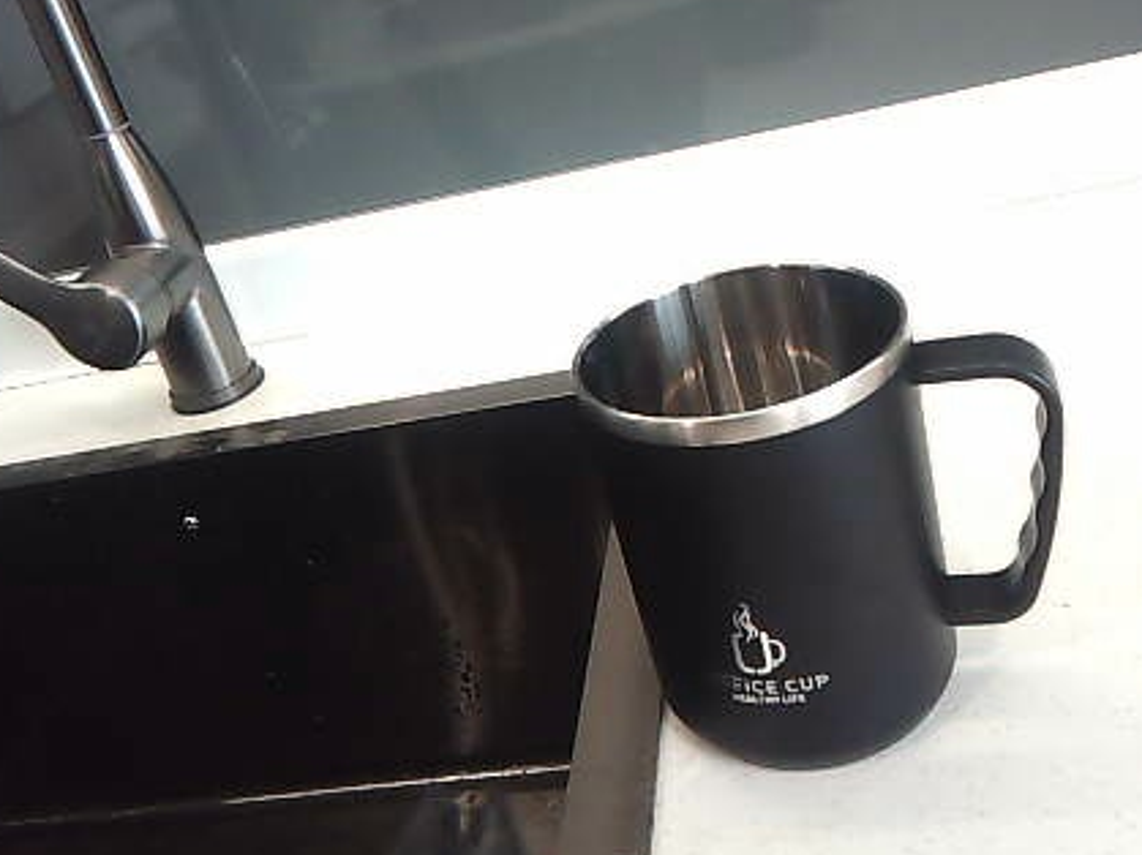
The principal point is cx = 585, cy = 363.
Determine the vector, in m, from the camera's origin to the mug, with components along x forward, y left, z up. (0.279, -0.042, -0.036)
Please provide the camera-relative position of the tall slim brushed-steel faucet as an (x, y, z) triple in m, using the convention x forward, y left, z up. (0.559, 0.194, 0.030)
